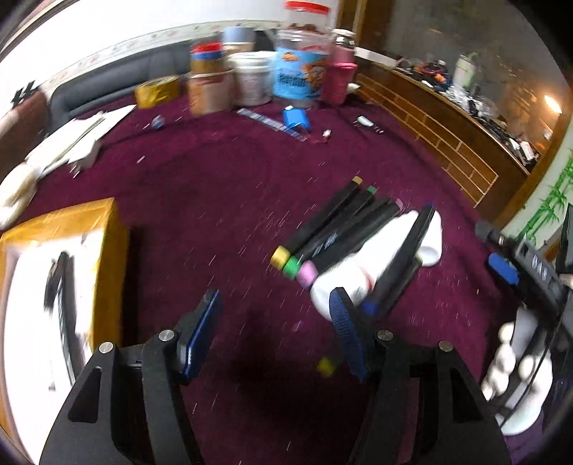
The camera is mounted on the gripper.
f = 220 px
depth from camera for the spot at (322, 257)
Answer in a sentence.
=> It's about 15.8cm away.
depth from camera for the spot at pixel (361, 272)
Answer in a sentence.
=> I'd estimate 15.0cm.
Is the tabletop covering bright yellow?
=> No, it's dark purple.
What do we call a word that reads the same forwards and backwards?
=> A palindrome
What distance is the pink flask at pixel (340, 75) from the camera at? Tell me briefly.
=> Looks like 35.1cm.
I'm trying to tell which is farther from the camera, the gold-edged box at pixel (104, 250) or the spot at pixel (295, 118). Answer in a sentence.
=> The spot at pixel (295, 118) sits farther back.
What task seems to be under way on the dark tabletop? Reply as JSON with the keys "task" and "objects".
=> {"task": "picking up or sorting items from a pile", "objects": "dark pen-like sticks and white items"}
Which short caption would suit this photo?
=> Black gripper fingers reach over a dark purple surface toward a pile of dark sticks and white objects.
